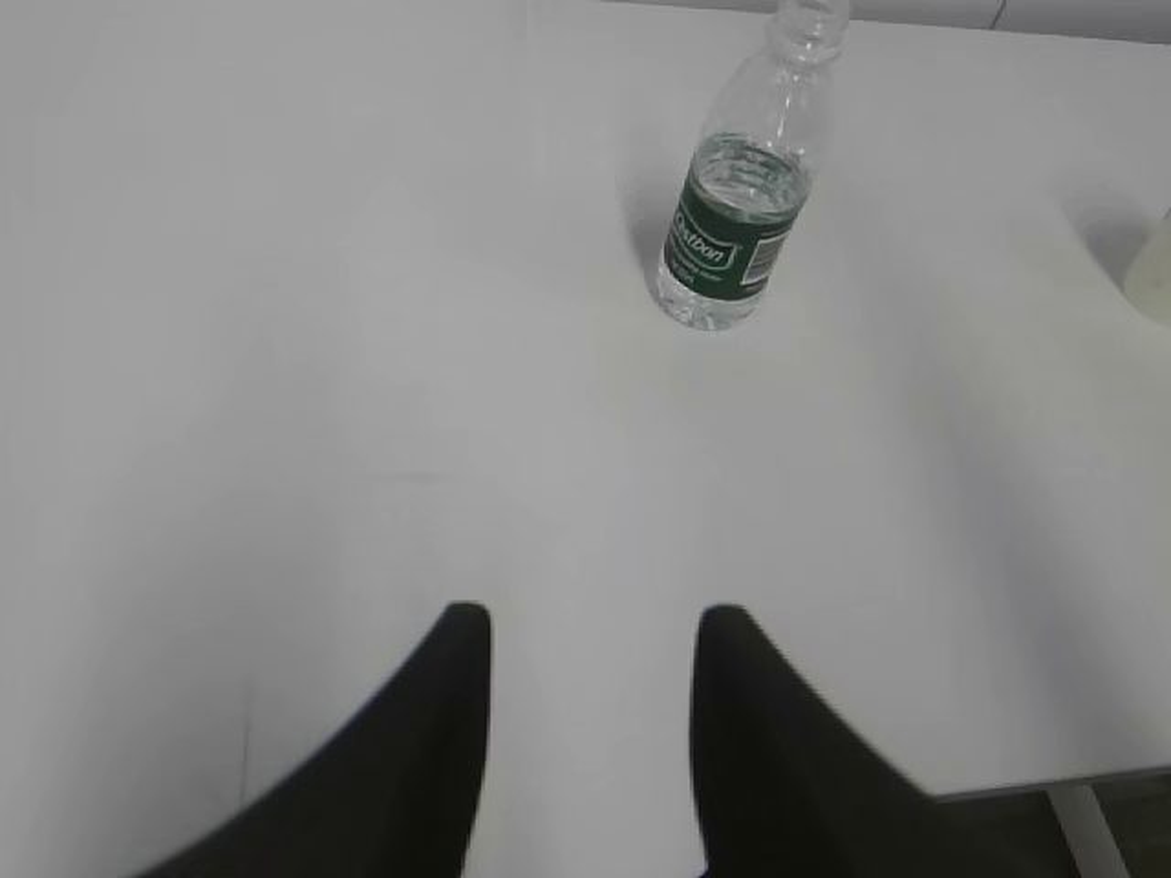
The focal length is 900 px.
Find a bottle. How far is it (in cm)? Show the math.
Position in the image: (762, 138)
Edge pixels: (699, 139), (811, 178)
Size in pixels = √((811 - 699)² + (178 - 139)²) = 119 px
Real size ≈ 5.4 cm
Depth = focal length · real size / size in pixels = 900 · 5.4 / 119 = 40.8 cm
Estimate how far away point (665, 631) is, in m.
0.370
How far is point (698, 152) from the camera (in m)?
0.418
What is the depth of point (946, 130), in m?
0.626
